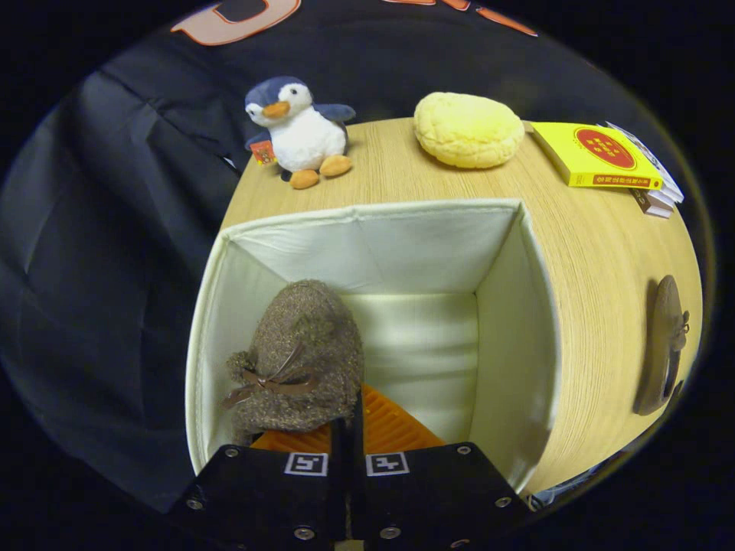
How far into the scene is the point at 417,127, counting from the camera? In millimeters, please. 311 mm
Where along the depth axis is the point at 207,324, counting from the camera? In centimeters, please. 13.7 cm
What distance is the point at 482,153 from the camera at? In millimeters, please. 279 mm
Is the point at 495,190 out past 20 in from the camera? no
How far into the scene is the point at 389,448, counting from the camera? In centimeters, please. 7.3 cm
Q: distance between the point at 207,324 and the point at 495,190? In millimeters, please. 388 mm
